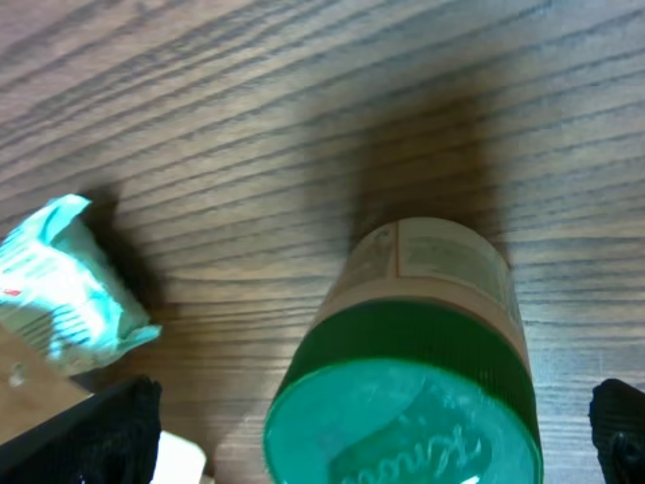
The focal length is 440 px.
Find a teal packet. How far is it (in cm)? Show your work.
Pixel: (47, 288)
Edge pixels: (17, 227), (96, 367)
Span in the image = √((96 - 17)² + (367 - 227)²) = 161 px
True span ≈ 6.0 cm
Distance from the camera = focal length · true span / span in the image = 440 · 6.0 / 161 = 16.4 cm
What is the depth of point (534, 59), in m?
0.14
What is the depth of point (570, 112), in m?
0.14
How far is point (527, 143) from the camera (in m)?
0.15
